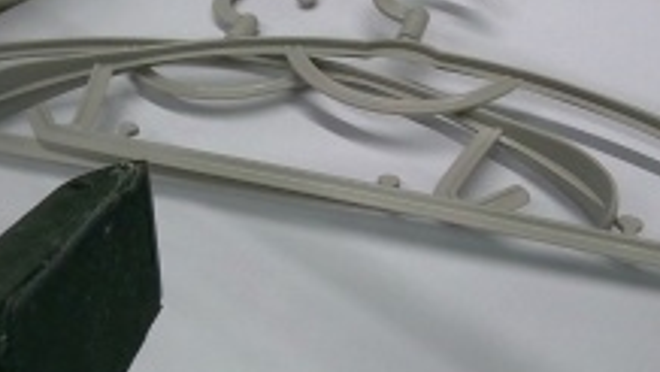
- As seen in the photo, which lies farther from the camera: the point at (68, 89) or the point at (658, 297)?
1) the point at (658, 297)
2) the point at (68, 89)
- 2
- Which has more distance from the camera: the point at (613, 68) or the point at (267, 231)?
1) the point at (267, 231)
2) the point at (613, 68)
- 2
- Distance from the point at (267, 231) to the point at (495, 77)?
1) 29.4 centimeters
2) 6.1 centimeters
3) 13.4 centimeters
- 3
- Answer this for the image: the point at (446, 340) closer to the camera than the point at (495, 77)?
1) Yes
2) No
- 1
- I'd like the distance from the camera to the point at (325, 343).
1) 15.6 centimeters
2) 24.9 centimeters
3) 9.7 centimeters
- 2
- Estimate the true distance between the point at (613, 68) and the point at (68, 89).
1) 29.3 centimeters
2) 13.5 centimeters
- 1
